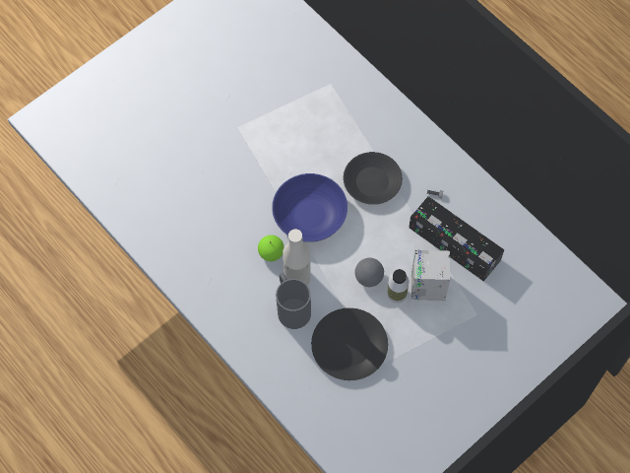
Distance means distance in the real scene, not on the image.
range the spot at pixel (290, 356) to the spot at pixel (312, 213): 0.35 metres.
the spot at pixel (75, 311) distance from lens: 3.59 metres.
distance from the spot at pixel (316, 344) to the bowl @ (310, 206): 0.35 metres.
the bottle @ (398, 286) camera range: 2.75 metres.
